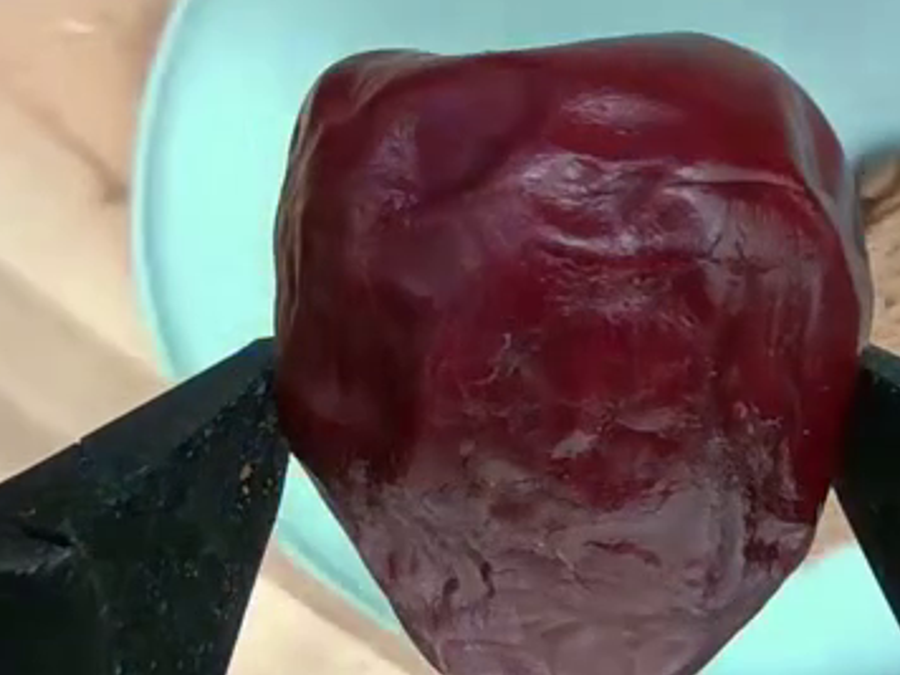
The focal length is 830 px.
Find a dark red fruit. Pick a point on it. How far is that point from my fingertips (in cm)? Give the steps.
Where the fingertips would meet: pixel (574, 382), depth ≈ 10.9 cm
Dark red fruit: pixel (575, 360), depth ≈ 8.0 cm
Ahead = object depth − fingertip depth = 8.0 − 10.9 = -2.9 cm
Right of the fingertips ≈ -0.3 cm
Down from the fingertips ≈ -0.7 cm
Distance = √(ahead² + right² + down²) = √((-2.9)² + (-0.3)² + (-0.7)²) = 3.0 cm
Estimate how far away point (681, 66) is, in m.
0.08
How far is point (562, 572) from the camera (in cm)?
9.0
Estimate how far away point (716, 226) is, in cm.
7.9
